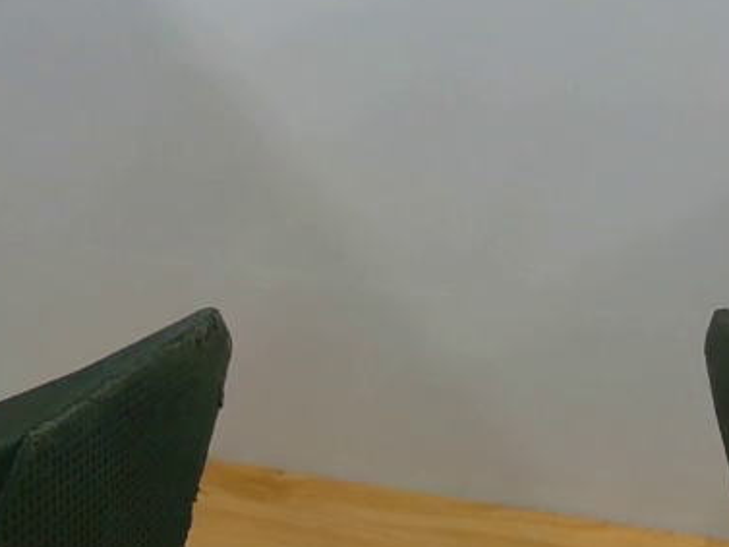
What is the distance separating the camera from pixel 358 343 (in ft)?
2.088

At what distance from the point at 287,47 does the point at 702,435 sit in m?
0.408

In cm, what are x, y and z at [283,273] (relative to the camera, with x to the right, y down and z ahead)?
(-5.6, -0.1, 61.0)

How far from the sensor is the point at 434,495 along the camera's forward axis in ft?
2.411

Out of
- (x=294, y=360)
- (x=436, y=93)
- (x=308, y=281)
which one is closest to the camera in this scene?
(x=436, y=93)

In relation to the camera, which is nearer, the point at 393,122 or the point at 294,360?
the point at 393,122

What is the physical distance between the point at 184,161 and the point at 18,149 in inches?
4.84

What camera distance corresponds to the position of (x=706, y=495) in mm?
648

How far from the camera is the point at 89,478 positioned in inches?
3.95

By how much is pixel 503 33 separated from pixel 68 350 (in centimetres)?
47.1

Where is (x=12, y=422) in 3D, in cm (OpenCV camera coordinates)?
(-3.7, 1.6, 9.6)

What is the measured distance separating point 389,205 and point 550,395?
197 millimetres

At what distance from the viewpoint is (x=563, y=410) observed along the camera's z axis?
0.628 m

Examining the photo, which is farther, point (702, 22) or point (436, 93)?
point (436, 93)

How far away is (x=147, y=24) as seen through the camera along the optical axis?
1.658 ft

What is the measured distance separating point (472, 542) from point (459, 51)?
0.421 metres

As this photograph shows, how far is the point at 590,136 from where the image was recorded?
1.549 feet

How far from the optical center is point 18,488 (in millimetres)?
86

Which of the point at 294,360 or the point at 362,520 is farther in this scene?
the point at 362,520

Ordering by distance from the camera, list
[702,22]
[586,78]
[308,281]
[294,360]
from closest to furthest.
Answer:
[702,22]
[586,78]
[308,281]
[294,360]

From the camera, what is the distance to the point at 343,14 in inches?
18.34

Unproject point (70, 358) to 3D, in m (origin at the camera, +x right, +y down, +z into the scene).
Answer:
(-0.243, 0.069, 0.741)

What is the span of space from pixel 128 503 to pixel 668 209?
0.439 meters
